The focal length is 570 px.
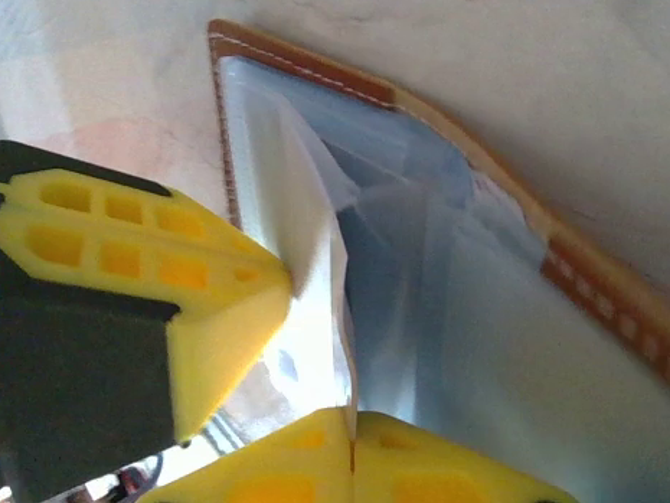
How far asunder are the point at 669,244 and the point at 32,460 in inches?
4.46

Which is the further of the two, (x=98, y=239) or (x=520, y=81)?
(x=98, y=239)

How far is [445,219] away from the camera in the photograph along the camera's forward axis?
0.299ft

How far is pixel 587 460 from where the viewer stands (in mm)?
83

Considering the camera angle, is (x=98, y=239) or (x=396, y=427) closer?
(x=396, y=427)

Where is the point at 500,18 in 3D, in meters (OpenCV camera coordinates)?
(0.023, -0.032, 0.076)

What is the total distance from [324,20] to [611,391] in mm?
79

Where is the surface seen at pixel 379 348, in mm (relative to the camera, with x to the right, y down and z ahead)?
(9, 19, 110)

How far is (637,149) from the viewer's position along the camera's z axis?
68 millimetres

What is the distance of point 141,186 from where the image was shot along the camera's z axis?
13.3cm

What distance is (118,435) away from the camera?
112 millimetres

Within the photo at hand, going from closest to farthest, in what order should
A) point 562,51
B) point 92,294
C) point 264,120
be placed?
1. point 562,51
2. point 92,294
3. point 264,120

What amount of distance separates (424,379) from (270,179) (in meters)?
0.055

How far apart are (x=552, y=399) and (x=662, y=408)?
0.052 feet

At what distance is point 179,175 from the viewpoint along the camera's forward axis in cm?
20.2

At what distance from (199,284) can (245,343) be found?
0.056 ft

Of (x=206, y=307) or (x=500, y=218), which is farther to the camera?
(x=206, y=307)

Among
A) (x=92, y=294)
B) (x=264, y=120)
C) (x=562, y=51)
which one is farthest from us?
(x=264, y=120)

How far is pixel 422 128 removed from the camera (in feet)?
0.301

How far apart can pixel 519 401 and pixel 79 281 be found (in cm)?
7.6

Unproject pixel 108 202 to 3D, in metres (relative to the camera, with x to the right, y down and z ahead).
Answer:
(-0.049, -0.011, 0.123)

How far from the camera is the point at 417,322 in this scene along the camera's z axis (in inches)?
4.11

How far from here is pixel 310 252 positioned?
0.119 metres
